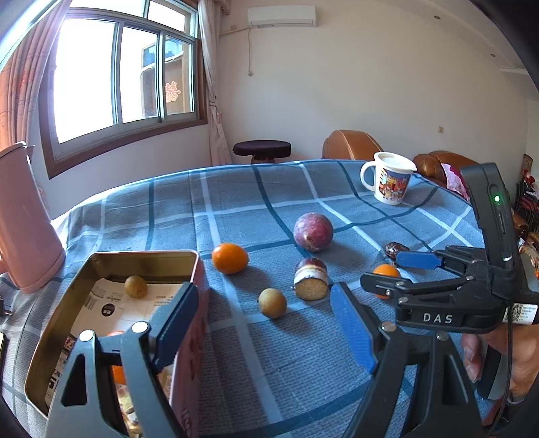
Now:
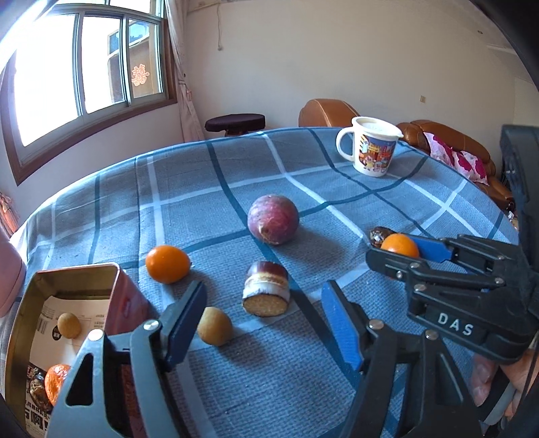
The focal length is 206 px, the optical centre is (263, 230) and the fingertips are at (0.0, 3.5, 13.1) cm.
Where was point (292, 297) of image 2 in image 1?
[328, 288]
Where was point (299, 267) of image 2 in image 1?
[333, 268]
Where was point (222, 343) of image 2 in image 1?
[277, 316]
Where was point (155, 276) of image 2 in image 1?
[219, 266]
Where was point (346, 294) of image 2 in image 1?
[361, 295]
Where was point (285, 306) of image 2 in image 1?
[325, 291]
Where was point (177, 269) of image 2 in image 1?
[239, 262]
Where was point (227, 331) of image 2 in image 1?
[282, 306]
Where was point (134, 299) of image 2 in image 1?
[205, 281]
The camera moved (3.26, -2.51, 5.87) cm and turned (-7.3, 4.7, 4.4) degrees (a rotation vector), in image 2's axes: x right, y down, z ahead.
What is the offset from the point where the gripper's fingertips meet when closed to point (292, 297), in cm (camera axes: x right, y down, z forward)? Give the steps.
In image 1: (328, 288)
Lens distortion: small
Without the rotation = (328, 288) rotated by (7.3, -4.7, -4.4) degrees = (312, 255)
Shift in y = 255 − 297 = -42 px
Pixels from centre = 255 − 230 = 25 px
Depth = (focal length × move down − pixels from centre × move ahead) / shift = (206 × (-2.51) − 25 × 5.87) / (-42) = (-517.06 − 146.75) / (-42) = -663.81 / (-42) = 15.8 cm
Right of the camera ≈ 2.3 cm
Down from the camera ≈ 5.4 cm
Offset = (right, down, depth) − fingertips = (2.3, 5.4, 15.8) − (0.0, 3.5, 13.1) = (2.3, 1.9, 2.7) cm
Would closing now pinch that exact spot? no
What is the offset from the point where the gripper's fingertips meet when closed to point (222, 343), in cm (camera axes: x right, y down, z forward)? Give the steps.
In image 1: (277, 316)
Lens distortion: too large to triangulate
Estimated depth ≈ 12.8 cm
Right of the camera ≈ -2.9 cm
Down from the camera ≈ 7.9 cm
Offset = (right, down, depth) − fingertips = (-2.9, 7.9, 12.8) − (0.0, 3.5, 13.1) = (-2.9, 4.4, -0.3) cm
Would closing now pinch that exact spot? no
